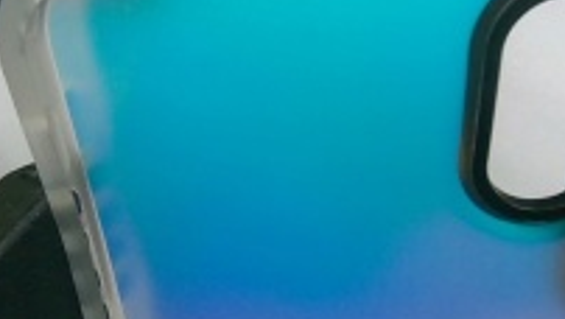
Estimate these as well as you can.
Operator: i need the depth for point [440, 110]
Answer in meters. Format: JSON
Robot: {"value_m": 0.065}
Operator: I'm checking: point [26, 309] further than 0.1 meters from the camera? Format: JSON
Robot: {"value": false}
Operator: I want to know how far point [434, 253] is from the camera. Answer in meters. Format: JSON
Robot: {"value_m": 0.070}
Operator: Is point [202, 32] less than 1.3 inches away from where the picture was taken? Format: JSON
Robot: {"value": false}
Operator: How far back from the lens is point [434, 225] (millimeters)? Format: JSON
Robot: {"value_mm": 68}
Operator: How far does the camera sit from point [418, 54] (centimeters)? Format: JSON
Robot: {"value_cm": 6.2}
